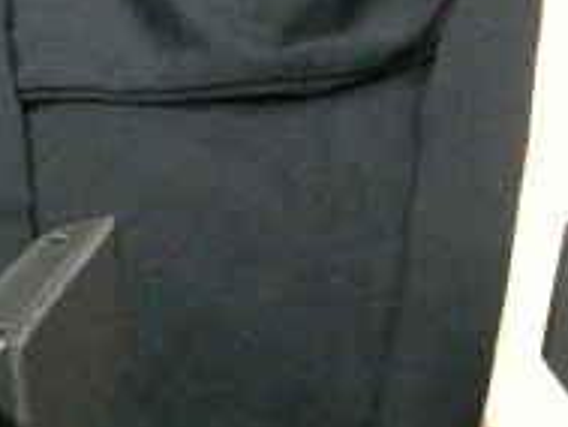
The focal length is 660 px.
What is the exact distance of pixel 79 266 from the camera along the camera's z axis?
74 millimetres

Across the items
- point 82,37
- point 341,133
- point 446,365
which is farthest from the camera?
point 82,37

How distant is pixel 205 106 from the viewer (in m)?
0.168

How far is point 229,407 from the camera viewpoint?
11.8 centimetres

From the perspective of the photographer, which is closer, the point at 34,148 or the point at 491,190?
the point at 491,190

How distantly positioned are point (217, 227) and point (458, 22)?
0.075 meters

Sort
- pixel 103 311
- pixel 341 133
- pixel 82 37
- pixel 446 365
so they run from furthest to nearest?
pixel 82 37 → pixel 341 133 → pixel 446 365 → pixel 103 311

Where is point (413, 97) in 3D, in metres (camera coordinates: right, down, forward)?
(0.032, -0.029, 0.166)

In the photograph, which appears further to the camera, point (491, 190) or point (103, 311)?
point (491, 190)

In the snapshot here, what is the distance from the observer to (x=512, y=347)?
0.123 meters

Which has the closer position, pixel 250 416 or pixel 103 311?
pixel 103 311

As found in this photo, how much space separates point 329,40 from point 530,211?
0.067m

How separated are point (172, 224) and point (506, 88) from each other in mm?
80

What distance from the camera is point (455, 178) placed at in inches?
5.37

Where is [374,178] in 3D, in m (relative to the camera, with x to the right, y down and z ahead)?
(0.020, -0.008, 0.150)

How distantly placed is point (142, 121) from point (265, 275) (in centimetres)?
5.7

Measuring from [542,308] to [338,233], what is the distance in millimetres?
43

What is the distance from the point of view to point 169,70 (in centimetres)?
17.1

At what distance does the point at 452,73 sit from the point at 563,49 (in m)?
0.045

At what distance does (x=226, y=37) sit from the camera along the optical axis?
0.171 metres

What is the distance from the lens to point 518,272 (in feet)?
0.436

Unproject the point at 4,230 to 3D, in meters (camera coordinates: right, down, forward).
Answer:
(-0.065, 0.004, 0.149)

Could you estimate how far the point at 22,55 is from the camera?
18.4cm
